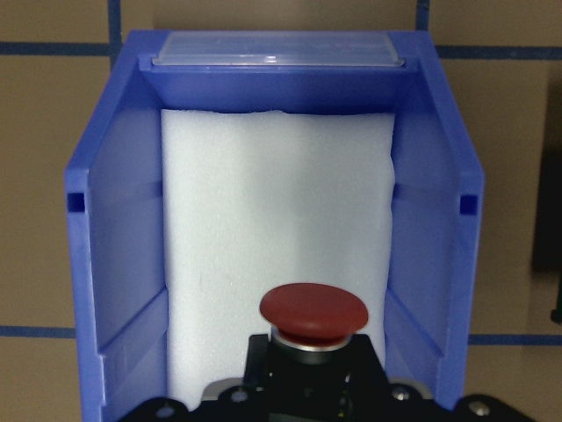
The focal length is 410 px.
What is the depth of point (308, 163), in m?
0.30
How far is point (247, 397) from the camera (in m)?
0.11
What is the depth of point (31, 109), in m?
0.33
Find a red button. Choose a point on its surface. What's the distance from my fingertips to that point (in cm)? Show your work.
Where the fingertips would meet: at (314, 358), depth ~ 16.0 cm
Red button: at (313, 314), depth ~ 14.6 cm
Forward = object depth - fingertip depth = 14.6 - 16.0 = -1.4 cm
Right of the fingertips ~ -0.2 cm
Down from the fingertips ~ -2.1 cm
Total distance = sqrt(forward**2 + right**2 + down**2) = sqrt((-1.4)**2 + (-0.2)**2 + (-2.1)**2) = 2.5 cm
